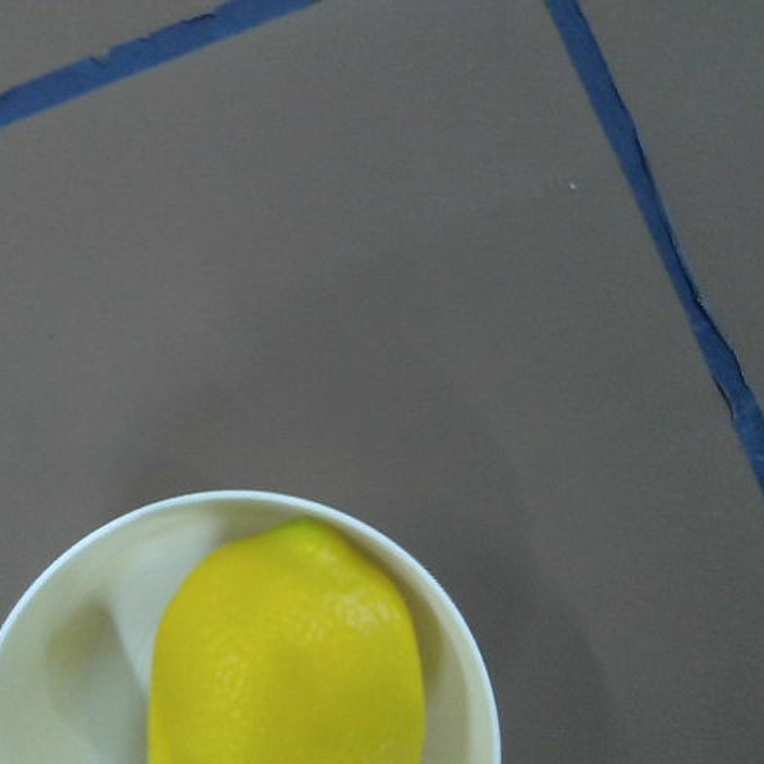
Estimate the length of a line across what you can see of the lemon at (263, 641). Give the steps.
Real span ~ 6.0 cm
Edges: (156, 641), (416, 641)
Span in pixels = 416 - 156 = 260 px
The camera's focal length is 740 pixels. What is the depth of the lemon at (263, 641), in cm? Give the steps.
Depth = focal length * real span / span in pixels = 740 * 6.0 / 260 = 17.1 cm
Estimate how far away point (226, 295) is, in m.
0.21
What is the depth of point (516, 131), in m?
0.22
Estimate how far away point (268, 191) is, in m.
0.21
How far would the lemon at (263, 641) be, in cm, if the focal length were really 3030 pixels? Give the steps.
Depth = focal length * real span / span in pixels = 3030 * 6.0 / 260 = 69.9 cm
